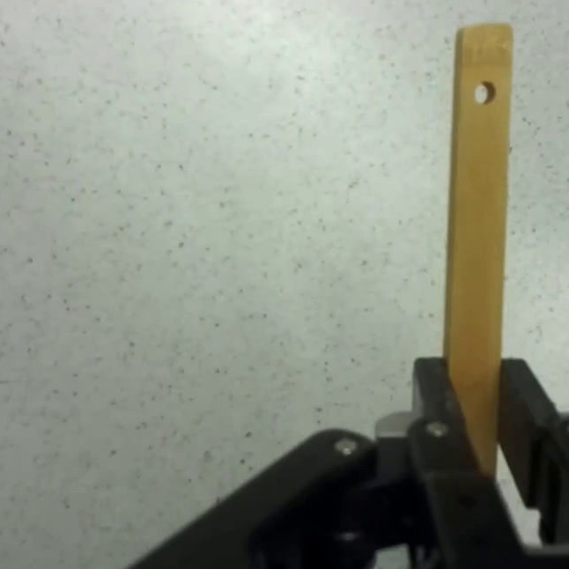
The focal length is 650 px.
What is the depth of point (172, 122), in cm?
26.8
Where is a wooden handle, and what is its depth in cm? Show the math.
Pixel: (481, 102)
Edge pixels: (447, 247), (503, 249)
Apparent size = sqrt((503 - 447)**2 + (249 - 247)**2) = 56 px
True size ~ 1.4 cm
Depth = focal length * true size / apparent size = 650 * 1.4 / 56 = 16.2 cm
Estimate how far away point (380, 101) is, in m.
0.28
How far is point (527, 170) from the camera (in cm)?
28.1
